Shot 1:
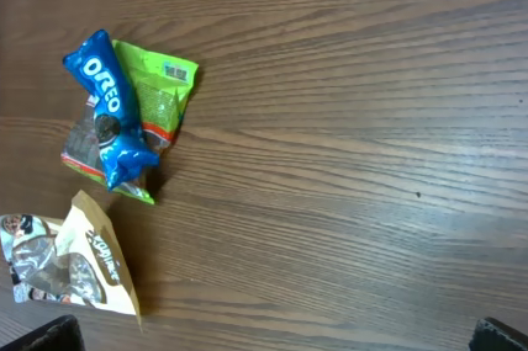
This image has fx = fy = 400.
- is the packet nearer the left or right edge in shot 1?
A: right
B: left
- B
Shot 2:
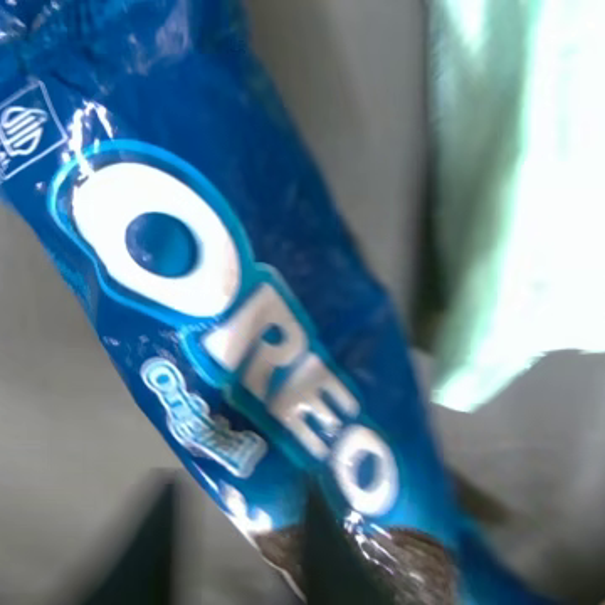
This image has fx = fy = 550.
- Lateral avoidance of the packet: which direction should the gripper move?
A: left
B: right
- B
